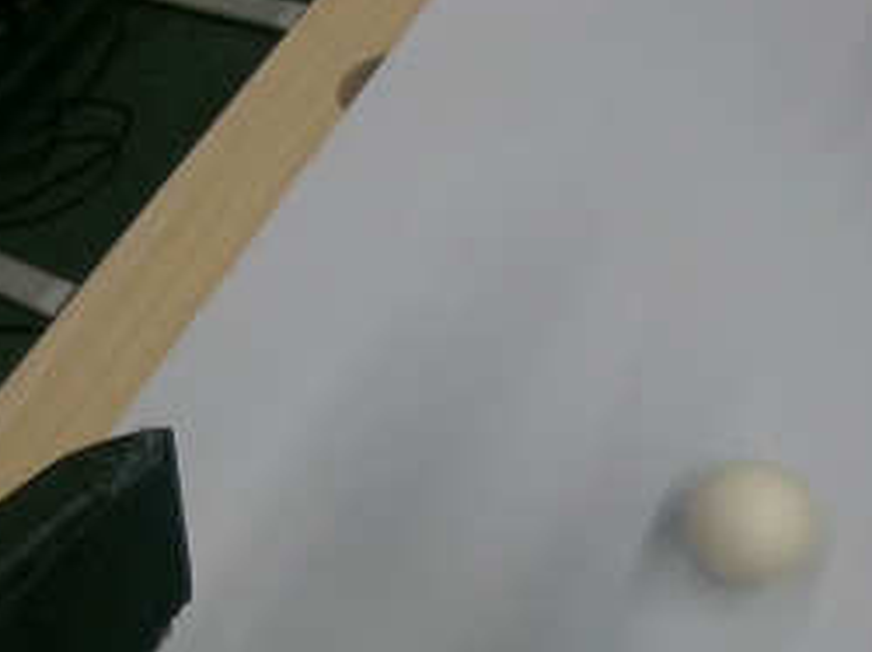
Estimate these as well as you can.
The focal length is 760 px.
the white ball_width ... 39 millimeters.
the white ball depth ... 232 millimeters.
